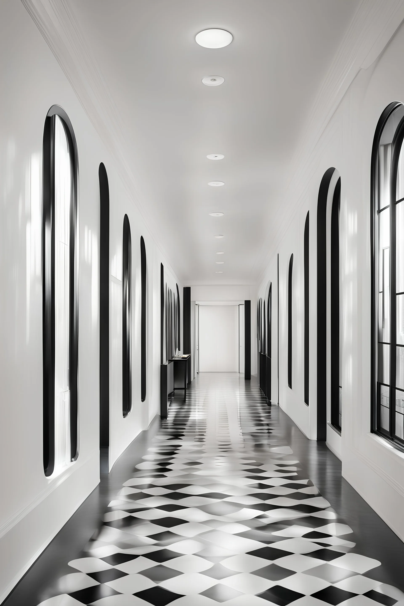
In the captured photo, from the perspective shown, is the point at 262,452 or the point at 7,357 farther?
the point at 262,452

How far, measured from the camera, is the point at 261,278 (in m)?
17.3

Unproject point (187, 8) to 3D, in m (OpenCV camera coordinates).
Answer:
(-0.10, -1.98, 3.34)

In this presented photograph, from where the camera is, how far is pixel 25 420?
111 inches

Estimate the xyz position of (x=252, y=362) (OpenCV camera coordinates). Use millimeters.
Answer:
(1993, 2357, 19594)

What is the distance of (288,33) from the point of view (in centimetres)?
362

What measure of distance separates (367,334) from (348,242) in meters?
0.94

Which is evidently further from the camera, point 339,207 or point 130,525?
point 339,207

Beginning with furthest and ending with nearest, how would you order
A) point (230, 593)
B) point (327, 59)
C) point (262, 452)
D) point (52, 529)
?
point (262, 452)
point (327, 59)
point (52, 529)
point (230, 593)

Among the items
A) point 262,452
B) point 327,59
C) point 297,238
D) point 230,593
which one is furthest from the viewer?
point 297,238

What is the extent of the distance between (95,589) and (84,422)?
1.74 m

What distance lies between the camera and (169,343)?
14375 millimetres

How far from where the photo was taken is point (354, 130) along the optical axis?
4.30 metres

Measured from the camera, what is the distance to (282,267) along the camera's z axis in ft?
32.1

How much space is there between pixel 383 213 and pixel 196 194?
4353 millimetres

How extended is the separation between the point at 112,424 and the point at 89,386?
43.6 inches

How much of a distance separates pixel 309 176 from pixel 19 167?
4.45 meters

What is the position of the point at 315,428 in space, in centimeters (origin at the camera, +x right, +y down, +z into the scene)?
(148, 164, 649)

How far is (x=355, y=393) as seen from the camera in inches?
170

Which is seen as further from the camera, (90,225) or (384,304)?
(90,225)

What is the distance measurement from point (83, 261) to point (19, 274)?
58.9 inches

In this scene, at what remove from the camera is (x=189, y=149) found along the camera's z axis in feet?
19.3

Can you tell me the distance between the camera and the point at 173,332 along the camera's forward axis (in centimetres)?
1595
